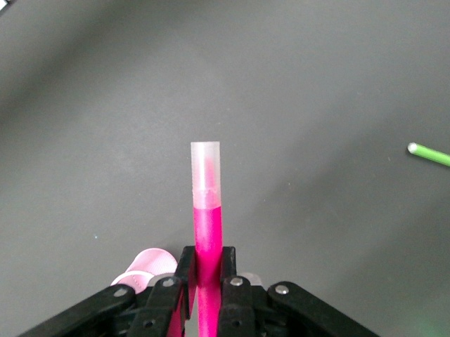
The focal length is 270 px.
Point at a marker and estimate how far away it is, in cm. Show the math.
Position in the image: (207, 225)
Edges: (195, 239), (222, 238)
Size in the image = sqrt((222 - 195)^2 + (239 - 238)^2) = 27 px
Real size ≈ 1.4 cm
Depth = focal length * real size / size in the image = 270 * 1.4 / 27 = 14.0 cm
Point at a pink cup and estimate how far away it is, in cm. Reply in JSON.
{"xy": [144, 263], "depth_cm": 42.4}
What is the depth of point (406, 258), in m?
0.48
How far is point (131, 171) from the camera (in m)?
0.46
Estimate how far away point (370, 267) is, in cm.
48.1
